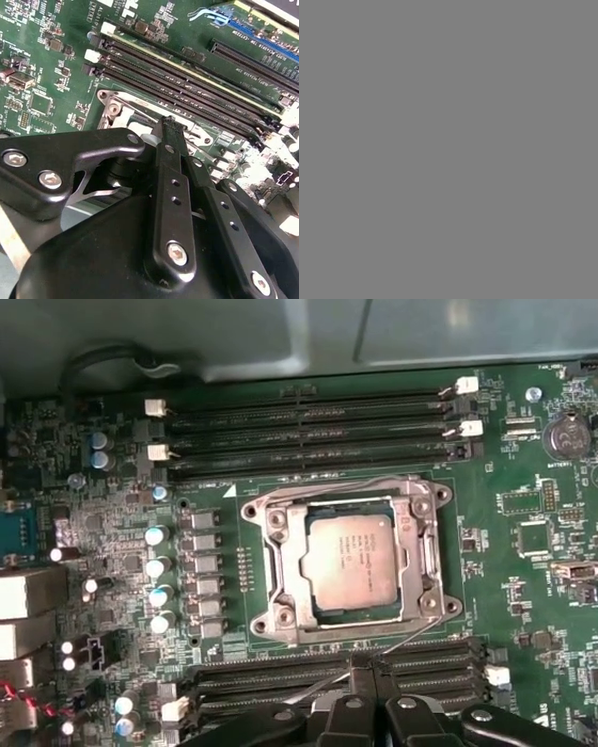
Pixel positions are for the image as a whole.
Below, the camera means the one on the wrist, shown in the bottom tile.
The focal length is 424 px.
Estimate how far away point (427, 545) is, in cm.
20.2
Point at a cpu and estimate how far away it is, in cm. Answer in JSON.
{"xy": [356, 558], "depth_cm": 19.9}
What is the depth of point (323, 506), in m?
0.203
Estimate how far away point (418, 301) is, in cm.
14.4
